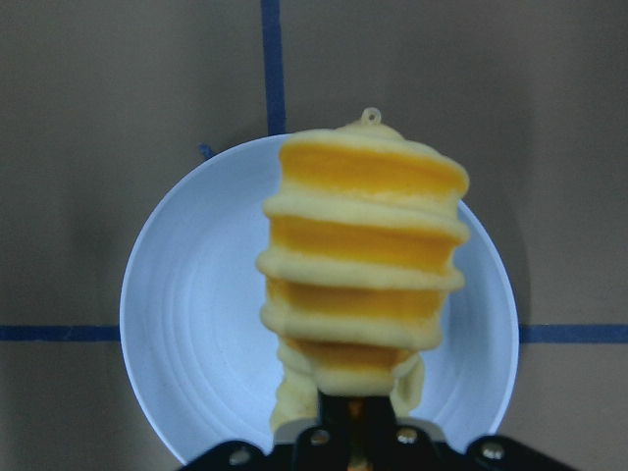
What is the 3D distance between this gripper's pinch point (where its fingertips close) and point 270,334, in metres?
0.103

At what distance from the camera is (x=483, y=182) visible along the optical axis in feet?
0.755

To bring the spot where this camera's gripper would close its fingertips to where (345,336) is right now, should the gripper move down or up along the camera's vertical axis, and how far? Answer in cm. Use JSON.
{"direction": "up", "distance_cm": 2.9}

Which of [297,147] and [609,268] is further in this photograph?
[609,268]

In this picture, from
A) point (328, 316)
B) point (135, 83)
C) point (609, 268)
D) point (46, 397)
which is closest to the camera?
point (328, 316)

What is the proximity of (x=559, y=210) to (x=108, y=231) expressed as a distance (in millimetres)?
247

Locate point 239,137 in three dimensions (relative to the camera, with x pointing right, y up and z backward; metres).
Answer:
(-0.041, 0.053, -0.249)

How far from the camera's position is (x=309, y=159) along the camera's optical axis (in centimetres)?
13.4

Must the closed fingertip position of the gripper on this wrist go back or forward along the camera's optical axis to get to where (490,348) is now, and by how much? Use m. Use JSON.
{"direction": "forward", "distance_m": 0.060}

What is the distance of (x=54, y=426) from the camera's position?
28.9cm

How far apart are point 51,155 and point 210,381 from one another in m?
0.162

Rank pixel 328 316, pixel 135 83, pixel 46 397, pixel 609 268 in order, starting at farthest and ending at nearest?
pixel 46 397, pixel 135 83, pixel 609 268, pixel 328 316

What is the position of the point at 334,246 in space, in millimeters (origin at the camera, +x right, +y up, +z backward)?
(5, -3, -132)

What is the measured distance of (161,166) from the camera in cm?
25.8

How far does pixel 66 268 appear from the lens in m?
0.275

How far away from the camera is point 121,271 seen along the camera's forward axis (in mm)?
270

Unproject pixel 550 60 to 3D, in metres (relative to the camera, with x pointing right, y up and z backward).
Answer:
(0.113, 0.084, -0.219)

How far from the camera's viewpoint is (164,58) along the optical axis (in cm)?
25.0

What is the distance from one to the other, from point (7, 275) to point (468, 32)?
0.300m

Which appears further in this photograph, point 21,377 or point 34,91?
point 21,377

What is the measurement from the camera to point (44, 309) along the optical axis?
0.922ft

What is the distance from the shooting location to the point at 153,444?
0.280 m

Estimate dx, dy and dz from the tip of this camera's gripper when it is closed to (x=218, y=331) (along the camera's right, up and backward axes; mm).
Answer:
(-67, 3, -100)

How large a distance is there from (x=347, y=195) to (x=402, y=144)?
0.022 m

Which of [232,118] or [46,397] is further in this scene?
[46,397]

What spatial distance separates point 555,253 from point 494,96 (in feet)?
0.276

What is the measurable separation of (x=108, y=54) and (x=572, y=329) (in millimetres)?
289
